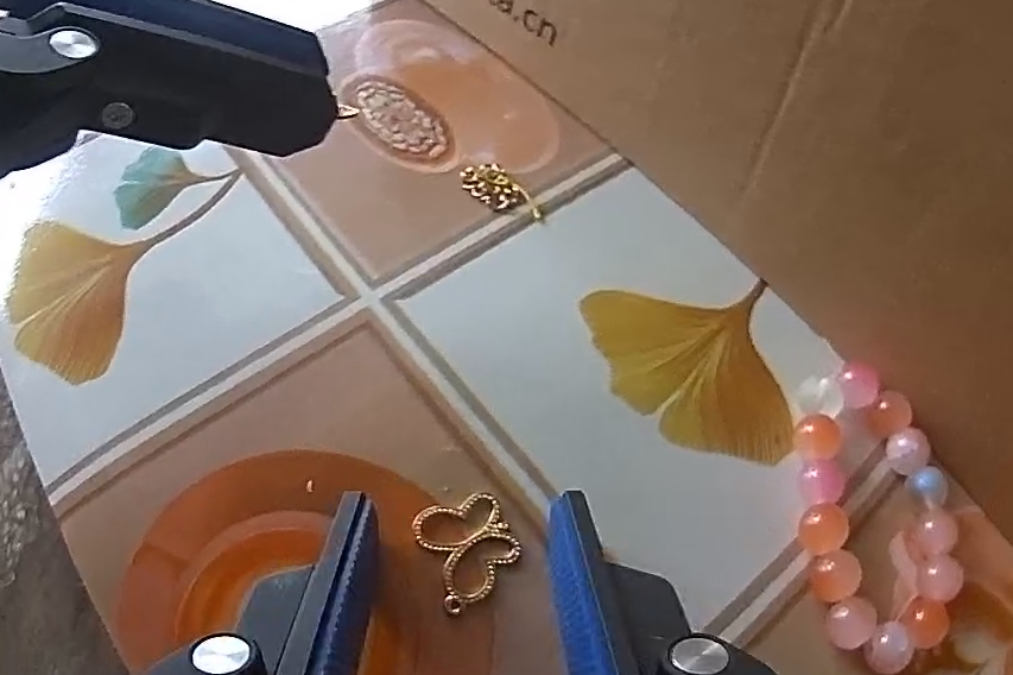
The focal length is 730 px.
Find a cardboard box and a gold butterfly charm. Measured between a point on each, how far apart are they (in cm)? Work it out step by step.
Cardboard box: pixel (998, 106), depth: about 9.2 cm
Gold butterfly charm: pixel (491, 529), depth: about 14.0 cm
Offset across the image: about 11.1 cm
Depth offset = 14.0 - 9.2 = 4.8 cm
Straight-line distance = sqrt(offset across the image^2 + depth offset^2) = sqrt(11.1^2 + 4.8^2) = 12.1 cm
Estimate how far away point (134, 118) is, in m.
0.10
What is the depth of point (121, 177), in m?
0.19
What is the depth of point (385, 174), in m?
0.19
